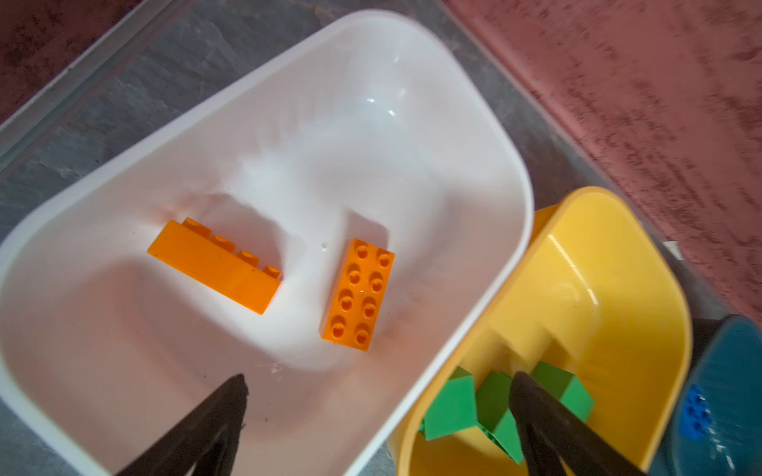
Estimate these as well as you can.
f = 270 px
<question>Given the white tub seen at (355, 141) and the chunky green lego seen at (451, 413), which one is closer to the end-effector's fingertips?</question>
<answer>the chunky green lego</answer>
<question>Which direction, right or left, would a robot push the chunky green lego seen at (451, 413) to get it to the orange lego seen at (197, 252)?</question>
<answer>left</answer>
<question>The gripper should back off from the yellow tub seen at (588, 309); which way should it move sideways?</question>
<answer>left</answer>
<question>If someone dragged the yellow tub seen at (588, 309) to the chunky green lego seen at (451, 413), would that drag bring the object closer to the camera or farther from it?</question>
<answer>closer</answer>
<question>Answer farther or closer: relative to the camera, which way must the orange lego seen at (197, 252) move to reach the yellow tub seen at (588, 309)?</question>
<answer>farther</answer>
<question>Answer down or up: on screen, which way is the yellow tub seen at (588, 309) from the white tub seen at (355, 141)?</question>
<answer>down</answer>
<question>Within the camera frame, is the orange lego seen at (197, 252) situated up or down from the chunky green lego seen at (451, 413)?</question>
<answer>up</answer>
